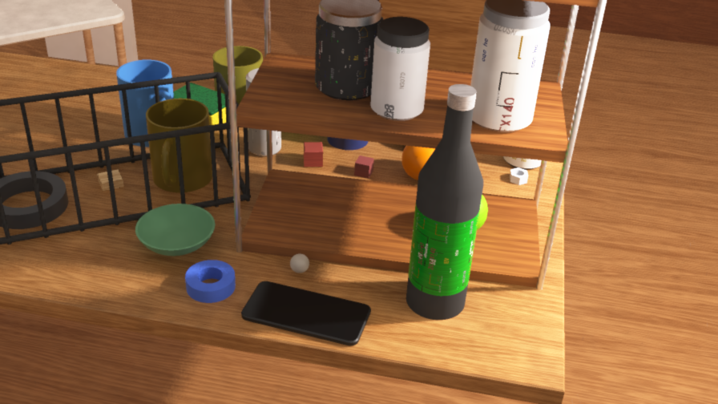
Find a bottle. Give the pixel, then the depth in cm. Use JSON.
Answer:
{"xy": [446, 216], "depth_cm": 96.3}

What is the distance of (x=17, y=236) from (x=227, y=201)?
0.945 ft

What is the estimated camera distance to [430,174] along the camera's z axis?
0.95 m

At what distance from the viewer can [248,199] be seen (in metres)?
1.24

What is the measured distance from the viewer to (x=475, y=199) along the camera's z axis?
96.2 centimetres

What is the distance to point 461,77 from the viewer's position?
1144 millimetres

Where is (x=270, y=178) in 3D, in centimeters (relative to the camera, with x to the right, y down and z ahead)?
(-13.4, -3.6, 127.2)

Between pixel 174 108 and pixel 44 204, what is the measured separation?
0.772 ft

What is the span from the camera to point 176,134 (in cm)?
113.8

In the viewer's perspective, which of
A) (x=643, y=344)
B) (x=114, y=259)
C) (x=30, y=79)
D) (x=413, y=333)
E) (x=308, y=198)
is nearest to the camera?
(x=413, y=333)

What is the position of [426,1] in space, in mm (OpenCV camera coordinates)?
(225, -666, 2798)

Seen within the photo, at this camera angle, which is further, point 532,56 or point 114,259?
point 114,259

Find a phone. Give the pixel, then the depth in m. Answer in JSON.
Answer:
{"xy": [307, 313], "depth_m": 1.041}

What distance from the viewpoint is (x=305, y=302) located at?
1.06 metres

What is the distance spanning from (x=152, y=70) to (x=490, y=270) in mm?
645

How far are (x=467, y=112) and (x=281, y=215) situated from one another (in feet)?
1.25

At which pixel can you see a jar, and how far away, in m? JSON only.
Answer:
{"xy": [400, 68], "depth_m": 0.991}

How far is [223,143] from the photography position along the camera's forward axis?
53.53 inches

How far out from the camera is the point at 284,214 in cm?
119.7

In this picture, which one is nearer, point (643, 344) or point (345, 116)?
point (345, 116)
